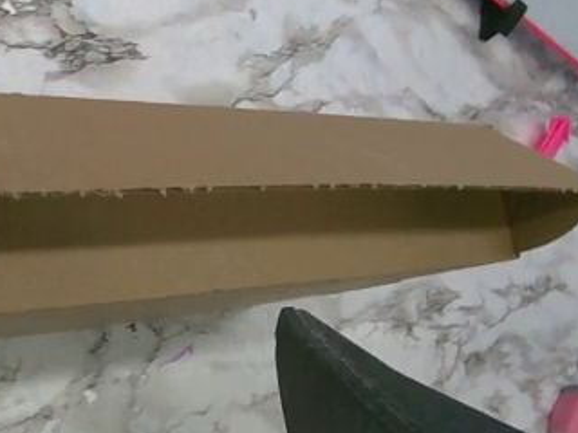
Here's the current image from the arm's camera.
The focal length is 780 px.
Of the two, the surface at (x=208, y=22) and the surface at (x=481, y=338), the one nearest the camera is the surface at (x=208, y=22).
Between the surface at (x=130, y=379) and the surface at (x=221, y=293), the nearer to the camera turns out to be the surface at (x=221, y=293).
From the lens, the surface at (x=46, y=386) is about 391 millimetres away.
